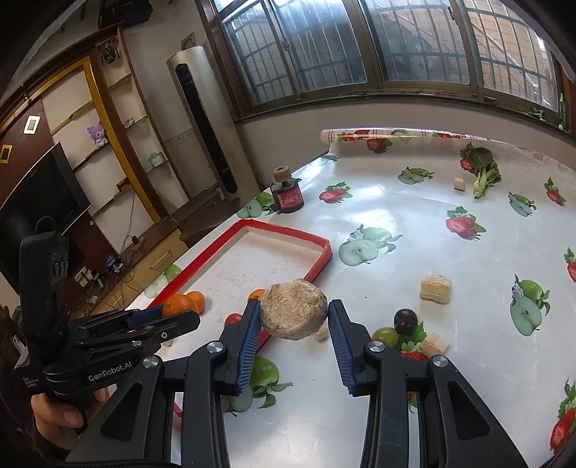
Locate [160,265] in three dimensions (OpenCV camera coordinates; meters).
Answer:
(-1.100, 0.144, 1.594)

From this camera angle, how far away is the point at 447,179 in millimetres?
387

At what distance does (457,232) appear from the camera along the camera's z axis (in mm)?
278

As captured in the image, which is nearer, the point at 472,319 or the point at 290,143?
the point at 472,319

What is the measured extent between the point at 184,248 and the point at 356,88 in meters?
1.813

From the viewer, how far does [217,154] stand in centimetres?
175.7

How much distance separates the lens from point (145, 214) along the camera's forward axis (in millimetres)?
1767

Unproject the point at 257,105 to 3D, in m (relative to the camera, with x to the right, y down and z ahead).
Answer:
(-0.344, -1.352, 1.769)

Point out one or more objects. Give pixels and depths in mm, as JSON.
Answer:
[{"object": "beige crumbly block", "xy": [293, 314], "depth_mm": 112}]

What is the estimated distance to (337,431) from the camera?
14.9 cm

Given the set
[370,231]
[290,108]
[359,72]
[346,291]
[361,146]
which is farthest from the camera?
[290,108]

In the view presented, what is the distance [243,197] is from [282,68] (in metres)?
1.292

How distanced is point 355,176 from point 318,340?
0.398 meters

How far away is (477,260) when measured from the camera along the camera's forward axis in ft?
0.754

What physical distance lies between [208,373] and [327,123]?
63.66 inches

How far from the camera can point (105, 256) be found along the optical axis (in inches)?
58.86

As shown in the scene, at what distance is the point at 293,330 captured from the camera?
0.109 meters

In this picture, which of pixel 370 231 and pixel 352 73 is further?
pixel 352 73
